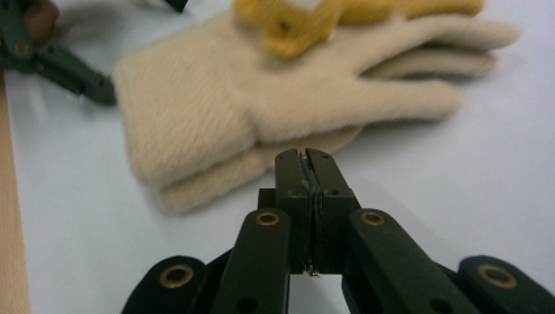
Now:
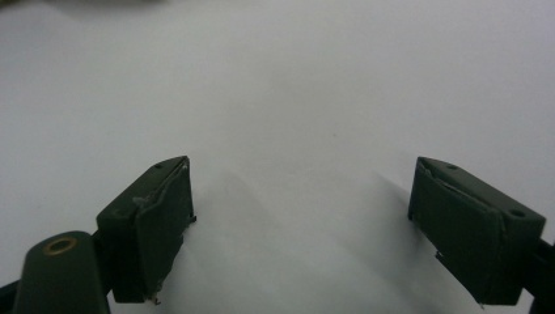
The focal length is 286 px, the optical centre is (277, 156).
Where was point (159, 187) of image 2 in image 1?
on the gripper
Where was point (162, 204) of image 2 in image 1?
on the gripper
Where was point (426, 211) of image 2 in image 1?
on the gripper
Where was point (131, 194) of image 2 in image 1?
on the gripper
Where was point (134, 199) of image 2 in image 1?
on the gripper
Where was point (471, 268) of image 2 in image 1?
on the gripper
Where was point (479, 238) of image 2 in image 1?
on the gripper
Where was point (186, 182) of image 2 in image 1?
on the gripper
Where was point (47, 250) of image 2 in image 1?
on the gripper
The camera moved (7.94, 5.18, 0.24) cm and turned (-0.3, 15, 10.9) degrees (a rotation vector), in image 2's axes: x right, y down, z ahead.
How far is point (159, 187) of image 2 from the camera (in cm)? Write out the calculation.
Same point in image 1: it moves with the camera, so can't triangulate
Depth by eye ≈ 7.0 cm
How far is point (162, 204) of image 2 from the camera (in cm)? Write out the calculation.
Same point in image 1: it moves with the camera, so can't triangulate
Depth by eye ≈ 7.0 cm
